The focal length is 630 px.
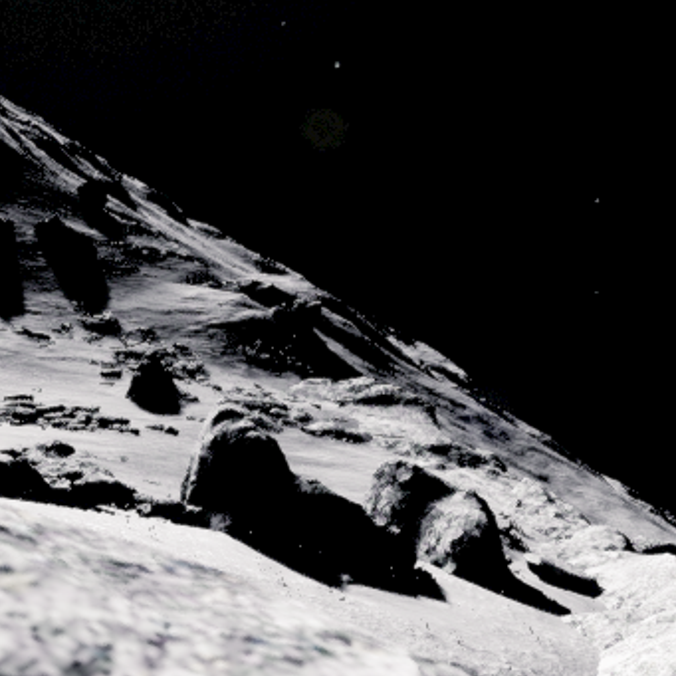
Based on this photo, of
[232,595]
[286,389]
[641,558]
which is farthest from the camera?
[286,389]

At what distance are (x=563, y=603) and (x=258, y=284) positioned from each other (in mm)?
52117

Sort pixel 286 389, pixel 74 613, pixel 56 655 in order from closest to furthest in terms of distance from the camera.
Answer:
pixel 56 655 → pixel 74 613 → pixel 286 389

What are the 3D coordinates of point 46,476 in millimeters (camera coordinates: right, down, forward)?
(-5047, 2336, 12109)

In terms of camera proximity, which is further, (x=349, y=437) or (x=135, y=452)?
(x=349, y=437)

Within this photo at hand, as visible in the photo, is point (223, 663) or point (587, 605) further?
point (587, 605)

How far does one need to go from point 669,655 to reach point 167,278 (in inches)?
2312

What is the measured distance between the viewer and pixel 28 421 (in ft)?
82.5

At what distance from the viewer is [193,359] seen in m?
43.6

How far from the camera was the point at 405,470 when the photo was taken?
1300cm

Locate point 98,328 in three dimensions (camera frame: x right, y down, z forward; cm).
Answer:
(-1642, -98, 4604)

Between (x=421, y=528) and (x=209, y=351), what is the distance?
36051 millimetres

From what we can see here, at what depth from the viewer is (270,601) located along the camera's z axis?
64cm

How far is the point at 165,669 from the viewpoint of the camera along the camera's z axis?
47cm

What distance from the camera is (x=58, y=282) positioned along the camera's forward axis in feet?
171

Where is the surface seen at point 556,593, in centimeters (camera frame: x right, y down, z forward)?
(454, 517, 1351)

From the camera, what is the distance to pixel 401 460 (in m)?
13.3

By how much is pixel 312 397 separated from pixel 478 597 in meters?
33.4

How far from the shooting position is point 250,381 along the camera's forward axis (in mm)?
43608

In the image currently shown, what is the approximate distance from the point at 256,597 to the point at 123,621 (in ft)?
0.54

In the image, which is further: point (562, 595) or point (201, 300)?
point (201, 300)

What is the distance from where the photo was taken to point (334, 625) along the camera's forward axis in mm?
608

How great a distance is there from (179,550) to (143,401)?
2661 centimetres
